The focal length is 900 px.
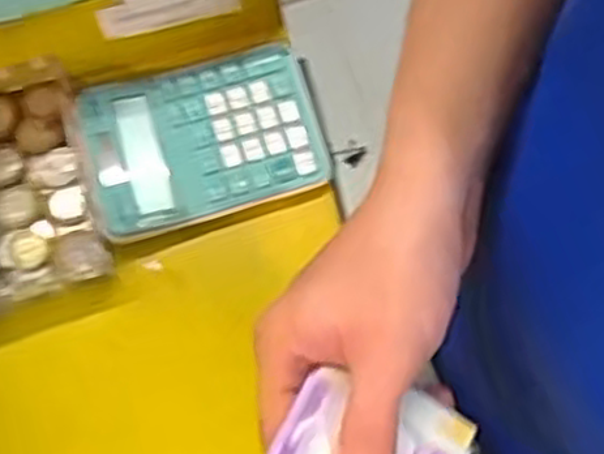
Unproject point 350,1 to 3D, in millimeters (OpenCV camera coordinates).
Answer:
(90, -418, 1638)

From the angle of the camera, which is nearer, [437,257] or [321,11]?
[437,257]

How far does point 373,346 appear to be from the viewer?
0.345m

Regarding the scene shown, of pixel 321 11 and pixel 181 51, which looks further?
pixel 321 11

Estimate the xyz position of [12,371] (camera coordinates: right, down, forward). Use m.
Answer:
(-0.174, 0.086, 0.551)

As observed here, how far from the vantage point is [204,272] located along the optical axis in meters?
0.562

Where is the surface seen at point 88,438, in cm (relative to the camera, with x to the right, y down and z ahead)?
(-12.5, 12.3, 53.7)

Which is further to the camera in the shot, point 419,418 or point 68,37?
point 68,37

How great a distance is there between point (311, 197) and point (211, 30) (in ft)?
0.428

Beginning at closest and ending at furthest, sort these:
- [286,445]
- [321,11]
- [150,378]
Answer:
[286,445] → [150,378] → [321,11]

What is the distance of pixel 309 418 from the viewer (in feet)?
1.152

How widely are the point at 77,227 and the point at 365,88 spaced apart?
1.217m

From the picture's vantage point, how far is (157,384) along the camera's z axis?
547 mm

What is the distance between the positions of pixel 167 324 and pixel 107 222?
72 millimetres

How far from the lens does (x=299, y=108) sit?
57.0cm

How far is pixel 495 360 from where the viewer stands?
1.395 feet

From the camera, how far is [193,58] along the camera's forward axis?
601 mm

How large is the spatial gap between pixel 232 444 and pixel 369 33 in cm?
125.5

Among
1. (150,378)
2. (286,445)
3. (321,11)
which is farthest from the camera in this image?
(321,11)

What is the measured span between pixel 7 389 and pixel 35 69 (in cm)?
19.9

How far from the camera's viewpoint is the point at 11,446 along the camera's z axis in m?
0.535

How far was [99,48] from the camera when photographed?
573mm

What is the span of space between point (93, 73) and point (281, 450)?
0.340 meters
